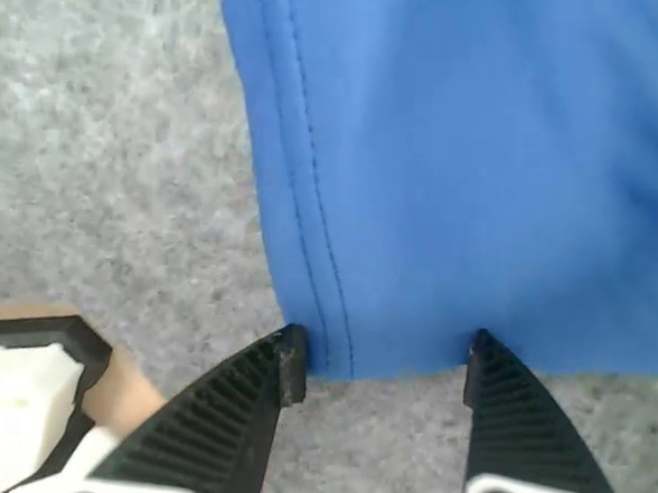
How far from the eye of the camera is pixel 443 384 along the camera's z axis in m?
0.14

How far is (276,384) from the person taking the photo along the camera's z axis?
112 millimetres

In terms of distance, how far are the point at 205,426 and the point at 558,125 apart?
0.301 feet

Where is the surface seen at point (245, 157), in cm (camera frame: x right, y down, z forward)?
(-1.8, -2.0, 11.0)

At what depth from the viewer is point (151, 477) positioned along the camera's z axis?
0.260 ft

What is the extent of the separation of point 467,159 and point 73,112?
86 mm

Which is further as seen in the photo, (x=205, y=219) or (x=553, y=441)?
(x=205, y=219)

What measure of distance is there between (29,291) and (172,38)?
7.7cm

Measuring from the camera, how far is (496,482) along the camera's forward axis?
73 mm

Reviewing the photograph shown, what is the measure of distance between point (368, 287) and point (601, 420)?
0.242ft

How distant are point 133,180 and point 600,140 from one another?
10.2 centimetres

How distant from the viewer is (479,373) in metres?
0.11

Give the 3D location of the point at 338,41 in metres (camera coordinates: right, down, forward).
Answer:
(0.002, -0.041, 0.099)

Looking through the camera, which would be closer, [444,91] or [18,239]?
[444,91]

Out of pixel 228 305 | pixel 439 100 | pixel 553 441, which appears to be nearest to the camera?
pixel 553 441

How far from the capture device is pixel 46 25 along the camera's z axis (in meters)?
0.10

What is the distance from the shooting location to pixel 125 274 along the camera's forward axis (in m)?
0.13

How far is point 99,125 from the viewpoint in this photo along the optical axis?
0.11 m

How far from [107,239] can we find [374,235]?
0.06m

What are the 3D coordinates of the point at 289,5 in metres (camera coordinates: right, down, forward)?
(-0.008, -0.046, 0.096)

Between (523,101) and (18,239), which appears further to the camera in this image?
(18,239)

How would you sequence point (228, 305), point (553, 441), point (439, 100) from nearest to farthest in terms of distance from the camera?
1. point (553, 441)
2. point (439, 100)
3. point (228, 305)

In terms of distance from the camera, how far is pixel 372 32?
9.8cm
